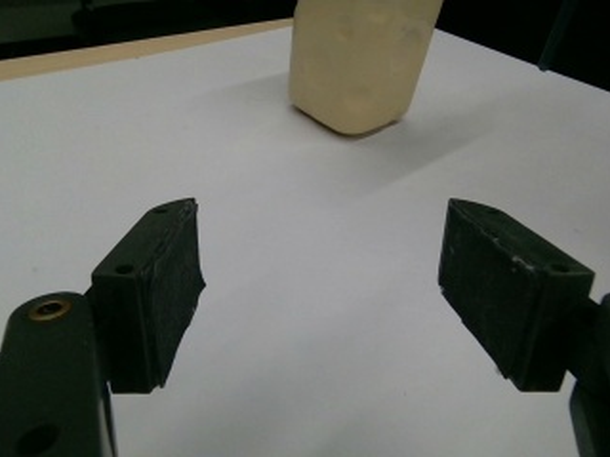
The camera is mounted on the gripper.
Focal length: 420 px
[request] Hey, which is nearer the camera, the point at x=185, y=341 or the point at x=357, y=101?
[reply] the point at x=185, y=341
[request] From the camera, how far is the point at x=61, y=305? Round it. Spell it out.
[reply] seven centimetres
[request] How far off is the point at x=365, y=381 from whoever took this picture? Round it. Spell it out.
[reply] seventeen centimetres
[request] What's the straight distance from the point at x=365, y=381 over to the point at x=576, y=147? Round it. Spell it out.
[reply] thirty centimetres
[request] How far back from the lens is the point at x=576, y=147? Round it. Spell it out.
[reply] thirty-five centimetres
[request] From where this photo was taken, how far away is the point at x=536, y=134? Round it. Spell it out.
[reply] thirty-six centimetres
